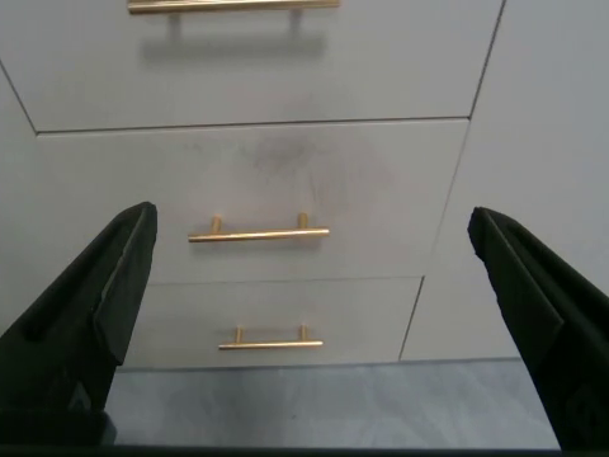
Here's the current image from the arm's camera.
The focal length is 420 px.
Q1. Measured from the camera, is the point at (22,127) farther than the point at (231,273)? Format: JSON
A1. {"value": false}

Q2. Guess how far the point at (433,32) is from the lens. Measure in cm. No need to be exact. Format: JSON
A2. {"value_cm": 33}

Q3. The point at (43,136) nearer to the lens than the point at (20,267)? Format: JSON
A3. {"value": true}

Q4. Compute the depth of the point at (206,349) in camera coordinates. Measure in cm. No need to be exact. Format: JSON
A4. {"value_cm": 67}

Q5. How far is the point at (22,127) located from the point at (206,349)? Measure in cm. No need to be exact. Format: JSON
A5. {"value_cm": 43}

